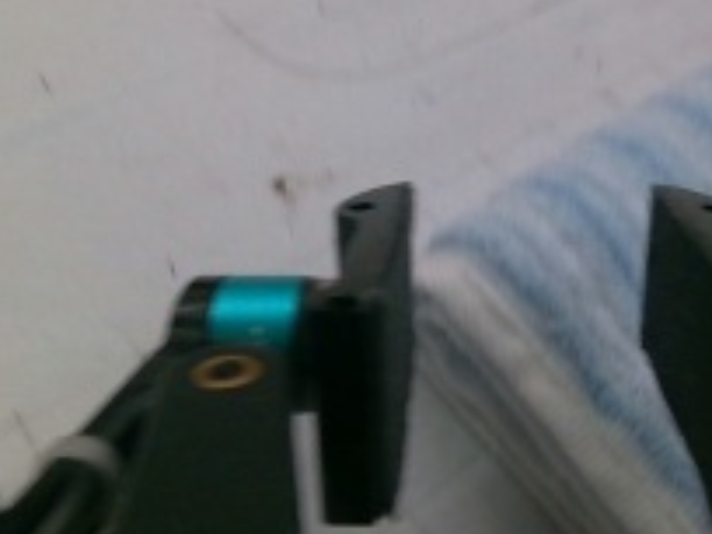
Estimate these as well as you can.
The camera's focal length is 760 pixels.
Need to know if the spot at 465,354 is further from the camera than the spot at 176,287.
Answer:
nope
Please report the distance between the lens and the spot at 563,378. (in cm)
Answer:
approx. 10.4 centimeters
How far off is the spot at 291,361 from the spot at 465,354 in cm?
Answer:
approx. 4.6 centimeters
What's the camera's distance to the spot at 291,361 in cm?
Answer:
approx. 7.9 centimeters
